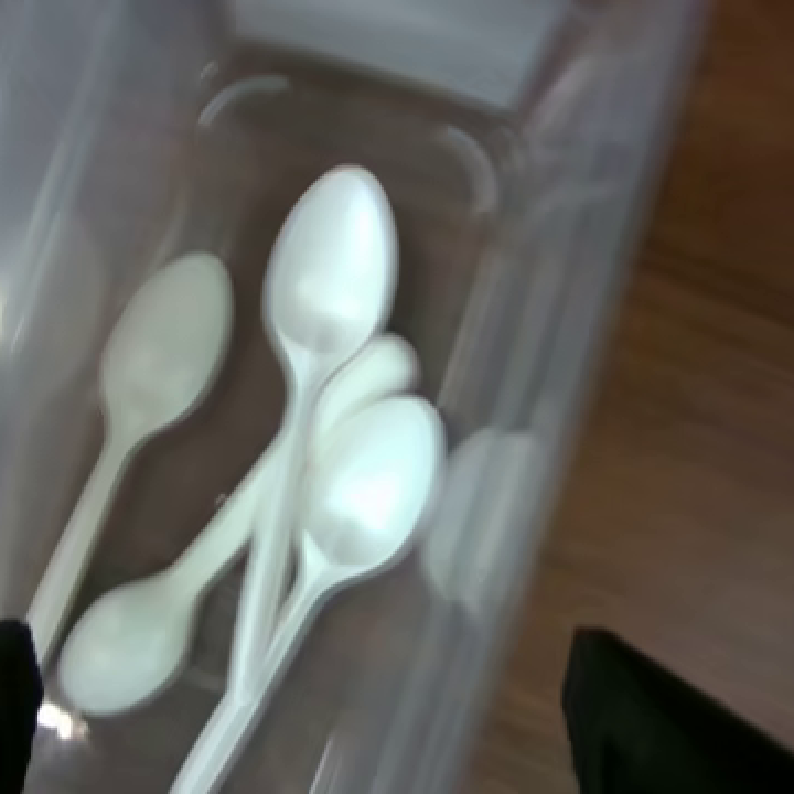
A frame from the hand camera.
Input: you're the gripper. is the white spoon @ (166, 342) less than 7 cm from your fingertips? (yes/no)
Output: No.
